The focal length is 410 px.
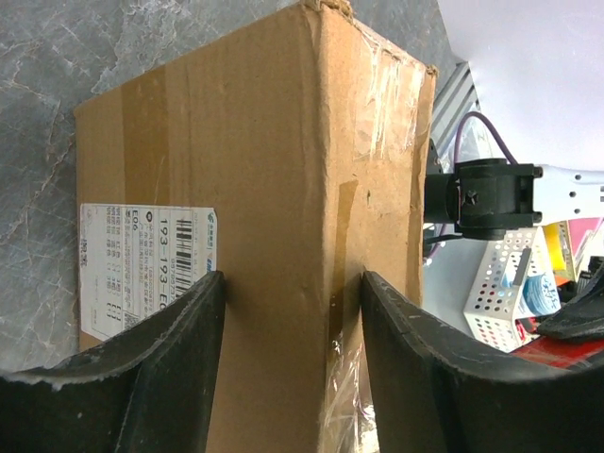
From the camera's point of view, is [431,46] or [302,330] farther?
[431,46]

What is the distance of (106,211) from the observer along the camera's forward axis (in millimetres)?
205

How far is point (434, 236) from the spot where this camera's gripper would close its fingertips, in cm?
42.4

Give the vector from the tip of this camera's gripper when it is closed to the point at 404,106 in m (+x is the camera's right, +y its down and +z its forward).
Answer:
(0.042, -0.064, 0.003)

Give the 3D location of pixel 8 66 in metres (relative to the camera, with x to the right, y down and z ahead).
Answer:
(-0.160, -0.088, 0.219)

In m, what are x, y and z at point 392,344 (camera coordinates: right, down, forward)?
(0.021, 0.028, 0.096)

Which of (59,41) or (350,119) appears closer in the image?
(350,119)

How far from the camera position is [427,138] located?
171mm

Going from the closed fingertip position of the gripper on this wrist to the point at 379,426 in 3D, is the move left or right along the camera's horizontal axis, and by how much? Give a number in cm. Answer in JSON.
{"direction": "right", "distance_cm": 2.5}

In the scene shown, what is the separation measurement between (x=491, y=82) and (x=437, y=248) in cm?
31.8

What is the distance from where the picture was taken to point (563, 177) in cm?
41.3

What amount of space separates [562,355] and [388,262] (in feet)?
0.225

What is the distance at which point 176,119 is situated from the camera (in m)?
0.151

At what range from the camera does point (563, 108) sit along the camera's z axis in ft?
2.154

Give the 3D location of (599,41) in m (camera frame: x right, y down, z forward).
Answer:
(0.411, -0.255, 0.563)

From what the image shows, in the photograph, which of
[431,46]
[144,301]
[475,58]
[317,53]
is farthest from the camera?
[475,58]

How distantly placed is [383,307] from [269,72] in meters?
0.073

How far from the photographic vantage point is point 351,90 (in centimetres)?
12.0

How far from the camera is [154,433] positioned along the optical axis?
0.230ft

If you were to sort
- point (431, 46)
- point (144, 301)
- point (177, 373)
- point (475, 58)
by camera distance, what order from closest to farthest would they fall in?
point (177, 373) → point (144, 301) → point (431, 46) → point (475, 58)

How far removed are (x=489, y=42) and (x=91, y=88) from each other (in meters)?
0.610

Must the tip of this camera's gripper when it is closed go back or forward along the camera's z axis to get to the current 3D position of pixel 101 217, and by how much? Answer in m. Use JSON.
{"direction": "forward", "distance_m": 0.062}

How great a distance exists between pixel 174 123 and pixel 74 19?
15.4cm

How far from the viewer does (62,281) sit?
0.242 metres

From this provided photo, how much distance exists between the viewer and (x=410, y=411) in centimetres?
8.1

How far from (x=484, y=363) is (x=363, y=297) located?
0.212 ft
